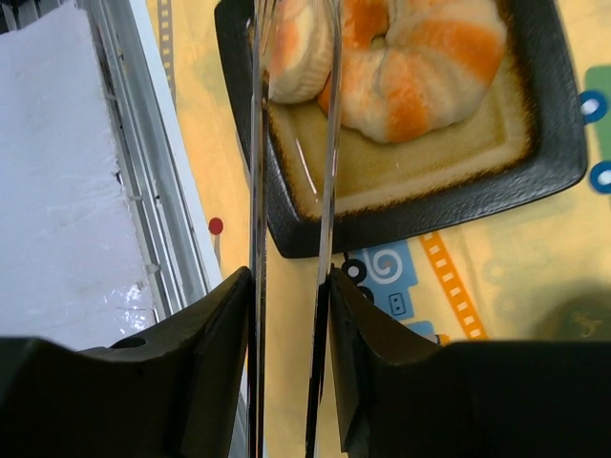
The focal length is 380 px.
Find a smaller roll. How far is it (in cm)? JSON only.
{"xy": [294, 57], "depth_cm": 21.1}
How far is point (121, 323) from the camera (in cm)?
33.8
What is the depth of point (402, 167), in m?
0.246
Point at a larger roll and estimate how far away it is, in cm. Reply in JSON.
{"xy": [420, 52], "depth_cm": 19.5}
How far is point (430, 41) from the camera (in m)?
0.191
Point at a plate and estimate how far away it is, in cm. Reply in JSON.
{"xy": [430, 205], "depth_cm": 23.0}
